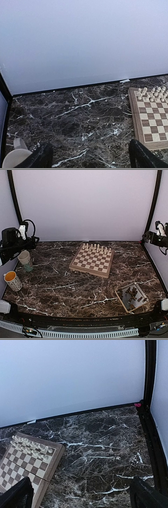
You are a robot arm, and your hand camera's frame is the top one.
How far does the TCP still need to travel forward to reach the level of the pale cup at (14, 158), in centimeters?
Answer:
5.2 centimeters
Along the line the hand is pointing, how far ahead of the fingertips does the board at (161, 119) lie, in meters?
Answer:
0.247 meters
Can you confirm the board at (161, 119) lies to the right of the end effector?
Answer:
Yes
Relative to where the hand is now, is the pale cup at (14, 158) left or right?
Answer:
Left
